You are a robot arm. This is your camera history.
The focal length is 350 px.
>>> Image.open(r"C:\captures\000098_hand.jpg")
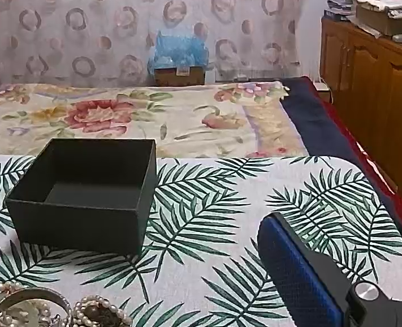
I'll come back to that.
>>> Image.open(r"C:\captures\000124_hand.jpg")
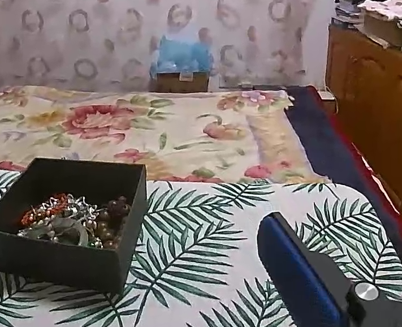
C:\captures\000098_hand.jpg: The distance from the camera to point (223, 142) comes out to 109.6 centimetres.
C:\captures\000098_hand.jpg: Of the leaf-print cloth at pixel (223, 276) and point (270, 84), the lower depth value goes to the leaf-print cloth at pixel (223, 276).
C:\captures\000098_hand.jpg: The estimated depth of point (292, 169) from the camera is 44.2 centimetres.
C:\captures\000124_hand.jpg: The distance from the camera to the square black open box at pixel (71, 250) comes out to 25.2 centimetres.
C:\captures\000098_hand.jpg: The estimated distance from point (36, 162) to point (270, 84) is 133.9 centimetres.
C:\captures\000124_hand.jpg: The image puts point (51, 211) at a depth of 33.4 centimetres.
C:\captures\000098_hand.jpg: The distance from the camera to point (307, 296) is 8.7 centimetres.
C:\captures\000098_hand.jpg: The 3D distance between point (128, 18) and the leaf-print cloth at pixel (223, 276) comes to 204.4 centimetres.
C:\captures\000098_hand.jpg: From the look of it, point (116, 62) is 214.3 centimetres from the camera.
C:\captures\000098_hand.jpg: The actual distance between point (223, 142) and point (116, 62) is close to 134.4 centimetres.
